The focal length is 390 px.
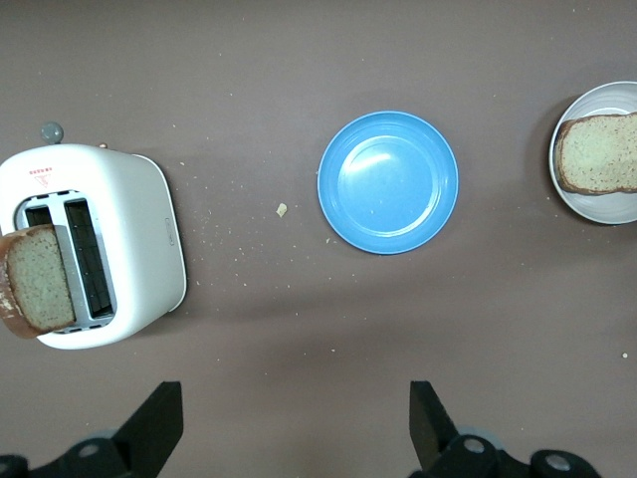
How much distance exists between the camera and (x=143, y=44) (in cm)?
53.9

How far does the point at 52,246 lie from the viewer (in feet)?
1.31

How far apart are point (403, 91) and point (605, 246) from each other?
385 mm

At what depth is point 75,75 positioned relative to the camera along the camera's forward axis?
0.54 m

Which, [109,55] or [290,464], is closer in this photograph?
[109,55]

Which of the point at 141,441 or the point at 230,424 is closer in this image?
the point at 141,441

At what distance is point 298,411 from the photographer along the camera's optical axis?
23.57 inches

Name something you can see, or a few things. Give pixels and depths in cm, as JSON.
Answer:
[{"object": "toaster", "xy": [130, 229], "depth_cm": 42.2}]

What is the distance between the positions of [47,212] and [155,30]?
0.30 m

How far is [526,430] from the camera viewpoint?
0.61 meters

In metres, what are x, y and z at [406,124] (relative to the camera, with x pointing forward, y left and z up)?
(0.539, -0.119, 0.166)

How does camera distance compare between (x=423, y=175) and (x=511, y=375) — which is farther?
(x=511, y=375)

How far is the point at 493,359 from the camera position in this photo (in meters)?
0.59

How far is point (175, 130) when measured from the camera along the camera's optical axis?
1.811 feet

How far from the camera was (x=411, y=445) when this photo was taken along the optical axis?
607 millimetres

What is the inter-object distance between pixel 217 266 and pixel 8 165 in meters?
0.27

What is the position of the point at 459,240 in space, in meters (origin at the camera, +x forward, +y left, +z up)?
(0.575, -0.206, 0.004)

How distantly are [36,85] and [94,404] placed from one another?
48.0 cm
